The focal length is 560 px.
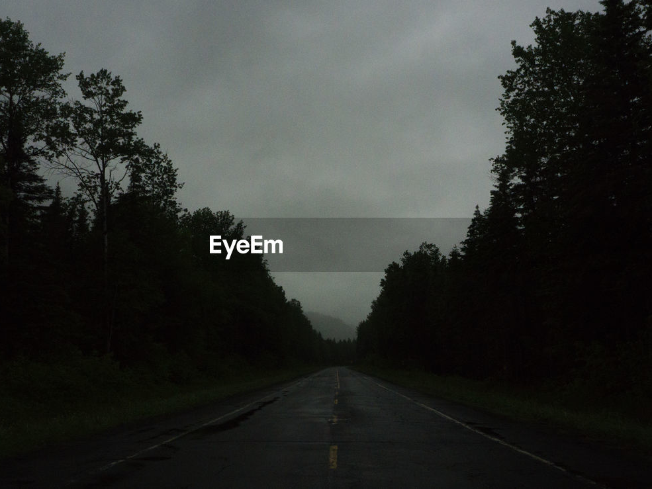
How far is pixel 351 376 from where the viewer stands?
207 ft

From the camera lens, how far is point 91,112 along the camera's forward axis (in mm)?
30530

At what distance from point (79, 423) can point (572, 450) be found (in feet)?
41.7

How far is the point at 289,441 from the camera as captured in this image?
12912 mm

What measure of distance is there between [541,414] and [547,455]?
8.34m

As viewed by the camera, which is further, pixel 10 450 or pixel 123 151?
pixel 123 151

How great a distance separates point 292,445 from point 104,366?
19.5 m

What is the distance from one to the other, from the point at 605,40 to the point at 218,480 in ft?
78.8

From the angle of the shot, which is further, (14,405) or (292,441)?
(14,405)

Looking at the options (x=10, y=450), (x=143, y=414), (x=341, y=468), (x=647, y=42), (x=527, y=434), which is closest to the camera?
(x=341, y=468)

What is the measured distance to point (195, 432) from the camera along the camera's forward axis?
14607mm

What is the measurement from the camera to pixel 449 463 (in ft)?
33.4

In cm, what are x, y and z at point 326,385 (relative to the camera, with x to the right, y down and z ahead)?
(4, 1038, 4141)

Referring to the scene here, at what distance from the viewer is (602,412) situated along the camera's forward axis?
19433mm

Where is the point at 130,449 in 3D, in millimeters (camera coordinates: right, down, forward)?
(-4097, 4289, 11707)

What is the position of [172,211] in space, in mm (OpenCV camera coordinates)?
(-11898, -2560, 43417)

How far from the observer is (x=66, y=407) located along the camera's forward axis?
21.5 metres

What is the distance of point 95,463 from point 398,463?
5.46 metres

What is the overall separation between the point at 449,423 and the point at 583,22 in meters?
21.3

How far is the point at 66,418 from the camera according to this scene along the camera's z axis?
56.9 feet

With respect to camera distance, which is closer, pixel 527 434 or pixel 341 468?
pixel 341 468

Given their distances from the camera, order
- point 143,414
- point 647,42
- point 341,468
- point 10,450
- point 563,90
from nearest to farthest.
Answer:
point 341,468, point 10,450, point 143,414, point 647,42, point 563,90

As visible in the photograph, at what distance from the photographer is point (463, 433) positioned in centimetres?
1468
